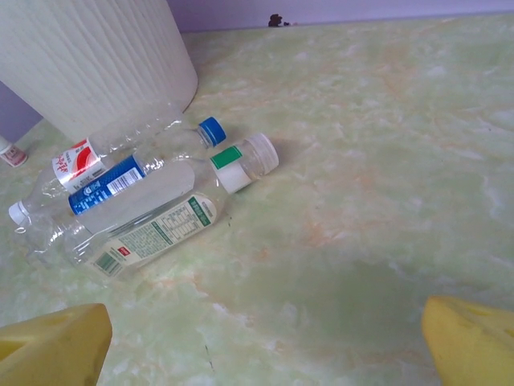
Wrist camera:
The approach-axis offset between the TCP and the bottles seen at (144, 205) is 17 centimetres.
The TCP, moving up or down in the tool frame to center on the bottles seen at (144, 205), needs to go 5 centimetres down.
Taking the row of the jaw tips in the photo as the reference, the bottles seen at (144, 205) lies above it.
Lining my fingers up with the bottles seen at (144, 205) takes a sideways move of 10 centimetres left.
